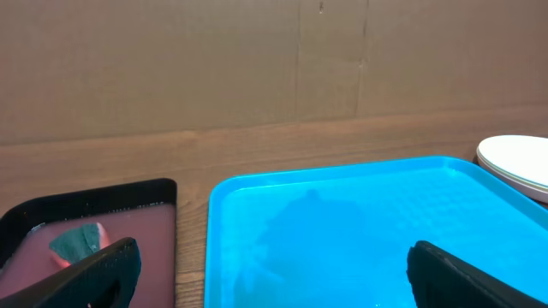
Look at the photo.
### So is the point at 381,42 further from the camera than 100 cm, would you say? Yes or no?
no

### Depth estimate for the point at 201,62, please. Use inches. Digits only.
22.0

